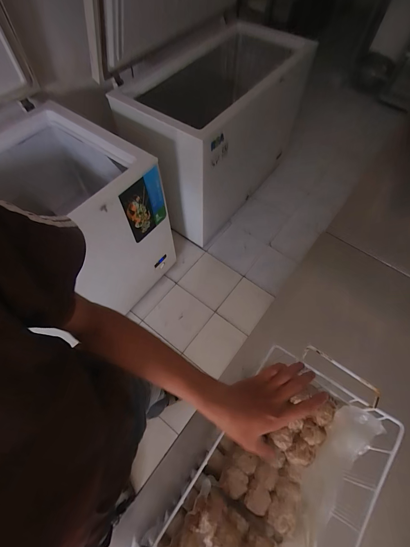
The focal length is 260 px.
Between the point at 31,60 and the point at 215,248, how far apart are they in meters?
1.243

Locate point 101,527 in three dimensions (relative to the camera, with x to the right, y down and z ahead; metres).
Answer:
(-0.151, 0.373, 0.388)

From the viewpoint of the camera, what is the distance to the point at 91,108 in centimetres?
124.4

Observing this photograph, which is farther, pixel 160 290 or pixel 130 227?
pixel 160 290

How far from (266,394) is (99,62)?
1312 millimetres

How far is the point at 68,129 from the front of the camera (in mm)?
1139

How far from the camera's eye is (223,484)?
425 millimetres

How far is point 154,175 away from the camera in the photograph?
1.043m

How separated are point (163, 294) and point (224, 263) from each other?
45.1 cm

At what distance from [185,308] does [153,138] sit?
3.014 ft

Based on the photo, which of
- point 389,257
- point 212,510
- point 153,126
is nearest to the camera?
point 212,510

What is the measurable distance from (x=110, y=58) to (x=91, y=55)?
69 millimetres

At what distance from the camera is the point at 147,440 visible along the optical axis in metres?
1.238

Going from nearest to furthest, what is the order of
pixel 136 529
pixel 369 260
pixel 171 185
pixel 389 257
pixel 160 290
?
pixel 136 529, pixel 369 260, pixel 389 257, pixel 171 185, pixel 160 290

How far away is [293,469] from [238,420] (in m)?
0.169

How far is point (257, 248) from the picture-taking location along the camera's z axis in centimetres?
175.9

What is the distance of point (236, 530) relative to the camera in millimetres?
384

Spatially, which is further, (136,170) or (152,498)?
(136,170)

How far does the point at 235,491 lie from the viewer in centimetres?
42.2

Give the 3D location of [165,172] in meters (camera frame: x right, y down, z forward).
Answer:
(-0.200, -0.512, 1.342)

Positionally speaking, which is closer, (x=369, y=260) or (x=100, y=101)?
(x=369, y=260)

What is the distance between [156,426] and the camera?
1.265 m

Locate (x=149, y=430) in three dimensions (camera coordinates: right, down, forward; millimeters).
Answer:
(-263, 749, 1264)
